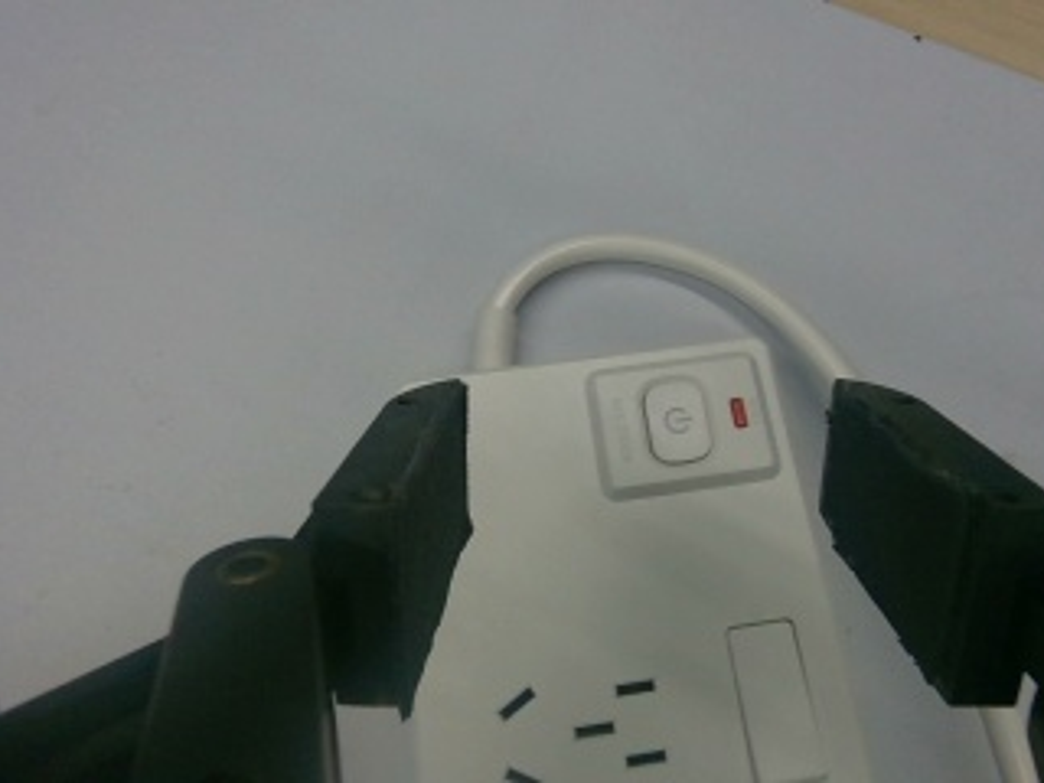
### distance from camera to the white power strip seen at (628, 650)? Reply in plain English. Write null for anything that's not in the picture.
Maybe 5.4 inches.

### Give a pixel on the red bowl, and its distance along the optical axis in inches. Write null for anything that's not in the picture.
null

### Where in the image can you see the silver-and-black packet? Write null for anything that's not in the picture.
null

### Give a pixel on the power button, and its distance along the optical axis in inches. Write null for anything that's not in the picture.
(676, 425), 5.9 inches

